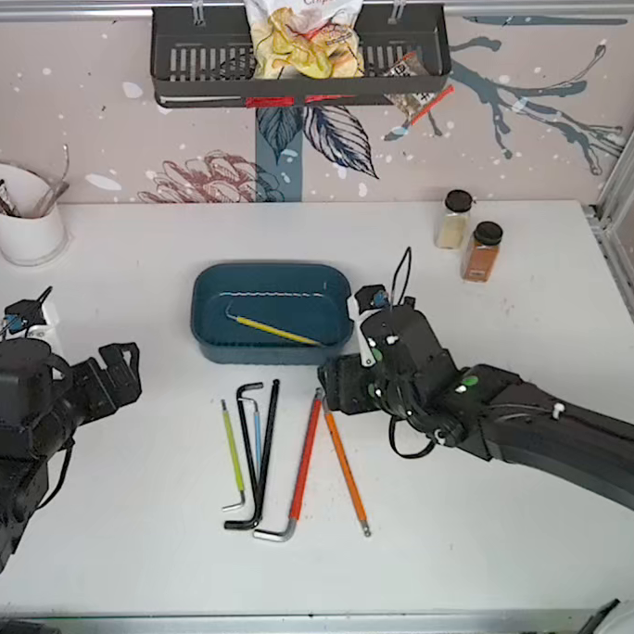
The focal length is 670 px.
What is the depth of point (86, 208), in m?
1.251
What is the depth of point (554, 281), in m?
1.137
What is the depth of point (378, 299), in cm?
77.9
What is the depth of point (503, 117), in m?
1.161
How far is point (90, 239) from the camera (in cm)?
120.7
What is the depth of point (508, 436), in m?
0.584
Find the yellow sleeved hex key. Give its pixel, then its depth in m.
(226, 304), 1.092 m
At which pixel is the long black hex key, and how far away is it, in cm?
(275, 386), 100.5 cm
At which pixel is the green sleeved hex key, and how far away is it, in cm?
(232, 446), 94.6 cm
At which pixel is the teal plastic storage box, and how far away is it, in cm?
(296, 313), 109.1 cm
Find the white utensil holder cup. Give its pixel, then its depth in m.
(28, 228), 1.122 m
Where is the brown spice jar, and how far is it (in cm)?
(479, 266), 110.1 cm
